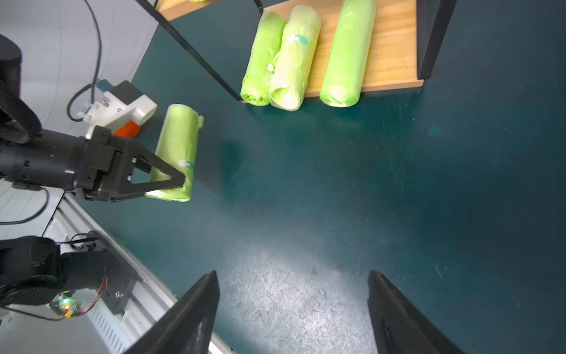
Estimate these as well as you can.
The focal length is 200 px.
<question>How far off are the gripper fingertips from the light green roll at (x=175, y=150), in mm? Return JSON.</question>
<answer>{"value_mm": 281}</answer>
